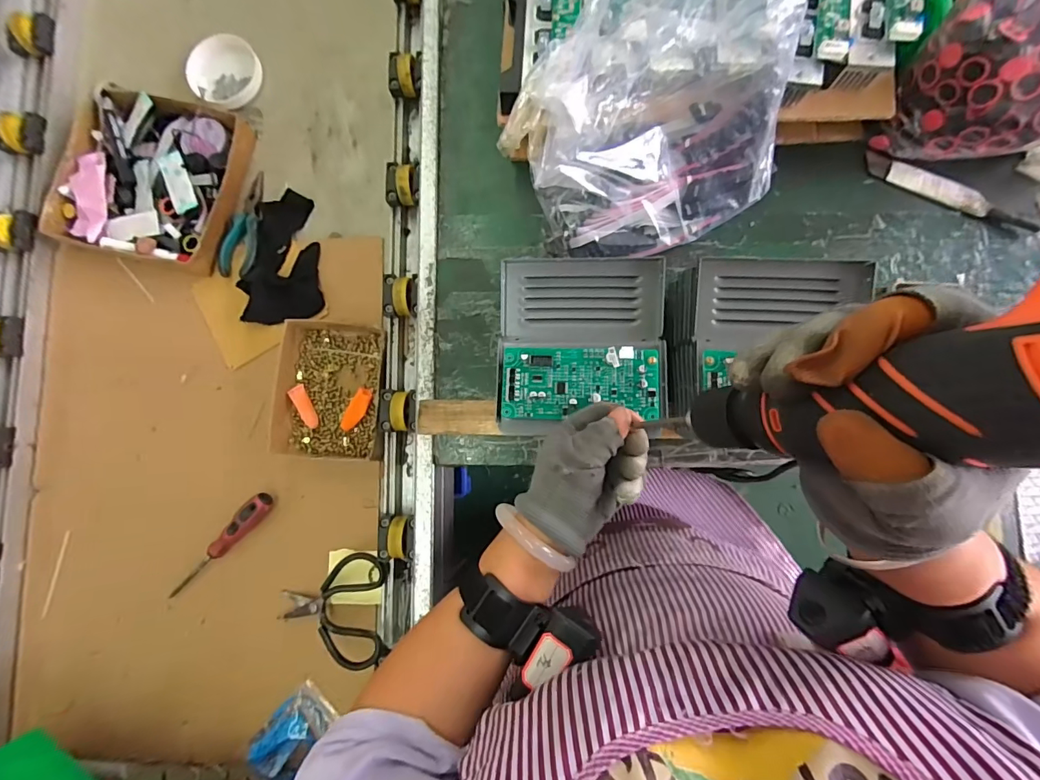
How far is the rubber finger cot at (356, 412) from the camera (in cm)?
57.9
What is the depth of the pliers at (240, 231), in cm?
63.0
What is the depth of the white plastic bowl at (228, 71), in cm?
65.7
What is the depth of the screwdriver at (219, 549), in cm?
57.2
